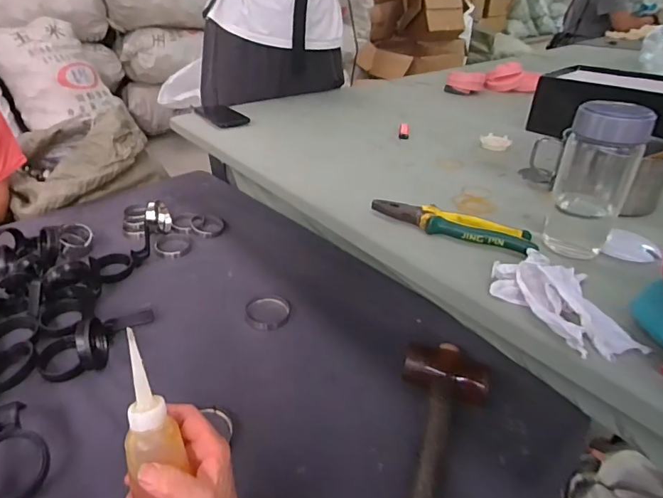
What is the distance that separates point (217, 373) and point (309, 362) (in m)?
0.129

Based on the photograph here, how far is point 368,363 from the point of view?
647 mm

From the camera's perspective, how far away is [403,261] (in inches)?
22.54

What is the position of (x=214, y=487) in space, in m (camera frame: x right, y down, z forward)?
(-0.093, 0.184, 0.360)

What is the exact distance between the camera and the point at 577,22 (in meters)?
2.218

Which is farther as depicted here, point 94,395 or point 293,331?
point 293,331

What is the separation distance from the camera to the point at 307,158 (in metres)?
0.797

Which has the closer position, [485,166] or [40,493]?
[40,493]

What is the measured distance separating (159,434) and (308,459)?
0.762 ft

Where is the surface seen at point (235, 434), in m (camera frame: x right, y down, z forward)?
(-0.120, 0.223, 0.560)

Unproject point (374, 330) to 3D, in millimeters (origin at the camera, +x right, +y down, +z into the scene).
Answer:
(57, 117, 694)

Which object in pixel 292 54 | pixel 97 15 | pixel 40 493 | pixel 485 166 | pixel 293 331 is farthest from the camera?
pixel 97 15

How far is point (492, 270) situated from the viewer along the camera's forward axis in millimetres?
519

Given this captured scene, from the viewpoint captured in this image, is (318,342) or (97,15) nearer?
(318,342)

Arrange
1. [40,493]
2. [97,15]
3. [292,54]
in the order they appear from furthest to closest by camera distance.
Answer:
[97,15], [292,54], [40,493]

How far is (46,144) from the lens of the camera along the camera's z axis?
3.690 feet

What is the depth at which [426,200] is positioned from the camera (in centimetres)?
69.3

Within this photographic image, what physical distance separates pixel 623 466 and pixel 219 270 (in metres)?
0.703

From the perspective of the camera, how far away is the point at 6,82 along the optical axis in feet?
5.847

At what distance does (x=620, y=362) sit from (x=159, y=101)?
238.5cm

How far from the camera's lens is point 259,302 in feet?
2.379

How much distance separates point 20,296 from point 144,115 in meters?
1.955

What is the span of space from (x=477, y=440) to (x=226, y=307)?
15.56 inches
